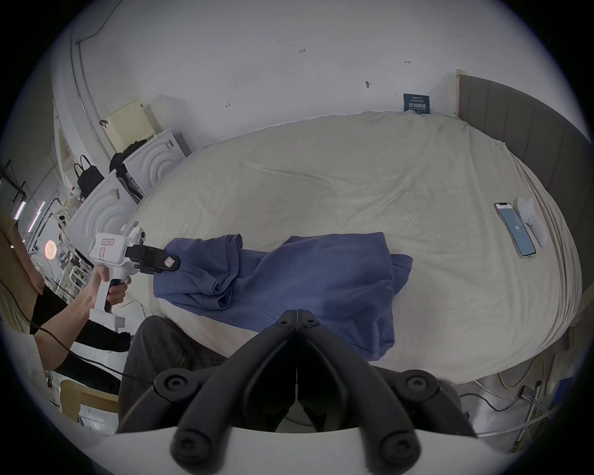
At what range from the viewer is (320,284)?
0.22m

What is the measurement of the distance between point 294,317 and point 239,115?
4.754ft

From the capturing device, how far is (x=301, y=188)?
0.41 meters

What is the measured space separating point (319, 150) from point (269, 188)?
0.23 metres

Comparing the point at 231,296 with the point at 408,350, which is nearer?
the point at 408,350

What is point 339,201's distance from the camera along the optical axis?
351 mm

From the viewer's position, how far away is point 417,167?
35.8 centimetres

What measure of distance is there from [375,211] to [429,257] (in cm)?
13.3

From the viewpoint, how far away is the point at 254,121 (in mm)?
1103

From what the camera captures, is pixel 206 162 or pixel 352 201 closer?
pixel 352 201

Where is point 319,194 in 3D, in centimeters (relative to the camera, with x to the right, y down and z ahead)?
(4.8, -9.5, 37.9)

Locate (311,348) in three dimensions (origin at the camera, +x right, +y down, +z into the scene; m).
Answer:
(0.007, 0.052, 0.072)

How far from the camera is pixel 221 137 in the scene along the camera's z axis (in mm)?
1258

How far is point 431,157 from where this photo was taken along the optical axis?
36.8cm

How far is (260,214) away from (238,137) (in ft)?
2.96

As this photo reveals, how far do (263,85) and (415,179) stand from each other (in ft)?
3.77

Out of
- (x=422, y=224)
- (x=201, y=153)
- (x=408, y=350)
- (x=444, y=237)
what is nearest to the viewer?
(x=408, y=350)

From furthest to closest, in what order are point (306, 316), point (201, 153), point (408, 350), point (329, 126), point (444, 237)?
point (201, 153) > point (329, 126) > point (444, 237) > point (408, 350) > point (306, 316)

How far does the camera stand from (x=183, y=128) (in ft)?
3.99

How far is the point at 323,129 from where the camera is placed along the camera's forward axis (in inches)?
26.35

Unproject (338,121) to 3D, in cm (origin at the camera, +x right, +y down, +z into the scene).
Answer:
(20.2, -57.4, 72.6)

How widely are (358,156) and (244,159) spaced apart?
44.9cm

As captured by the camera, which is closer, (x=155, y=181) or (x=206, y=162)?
(x=206, y=162)
